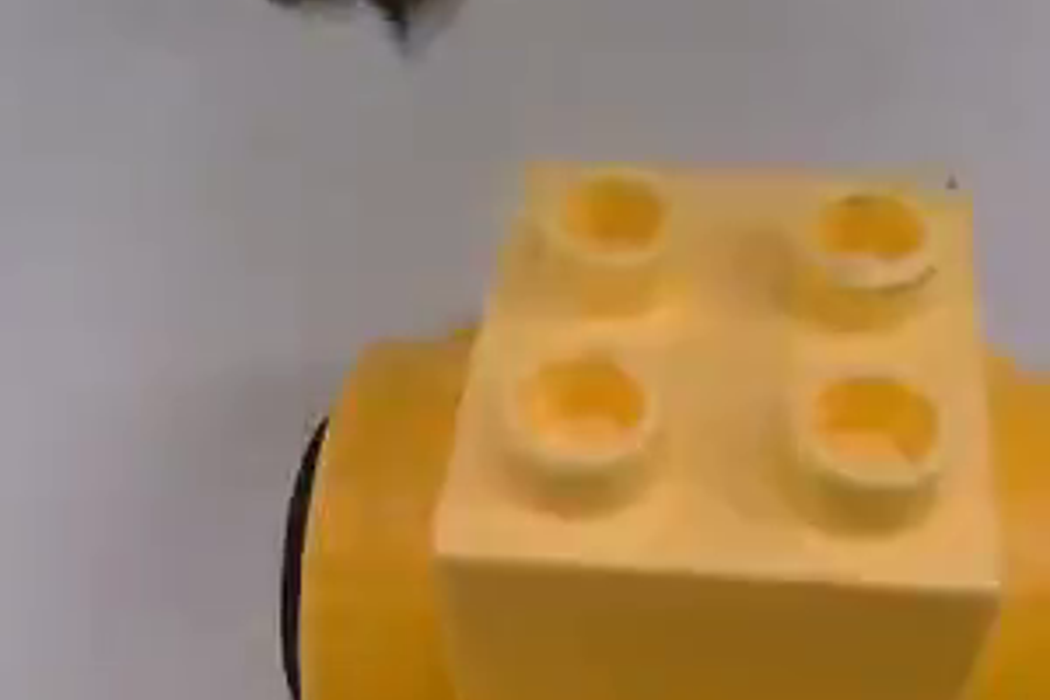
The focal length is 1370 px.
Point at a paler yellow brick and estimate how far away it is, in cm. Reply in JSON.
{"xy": [715, 481], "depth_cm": 7.8}
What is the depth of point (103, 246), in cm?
14.9
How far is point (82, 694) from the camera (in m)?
0.118
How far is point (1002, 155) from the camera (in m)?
0.159
